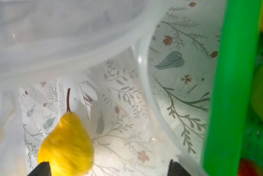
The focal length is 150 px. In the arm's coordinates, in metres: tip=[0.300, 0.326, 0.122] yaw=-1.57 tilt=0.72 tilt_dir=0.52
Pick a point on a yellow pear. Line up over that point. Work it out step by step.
Yellow pear: pixel (68, 146)
Spot straight below the gripper: (142, 137)
Error right in the image: about -0.055 m
Error up in the image: about 0.001 m
Image right, in the arm's axes = (cos(yaw), sin(yaw)) = (cos(-1.57), sin(-1.57)) = (0.001, -1.000)
Image up, in the arm's axes = (-sin(yaw), cos(yaw)) = (1.000, 0.001)
Move = error right * image right + error up * image up = -0.055 * (0.001, -1.000) + 0.001 * (1.000, 0.001) = (0.001, 0.055) m
New position = tip + move = (0.300, 0.326) + (0.001, 0.055) = (0.301, 0.381) m
Distance to move = sqrt(0.001^2 + 0.055^2) = 0.055 m
Already lined up (within 0.02 m)? 0.055 >= 0.02, so no
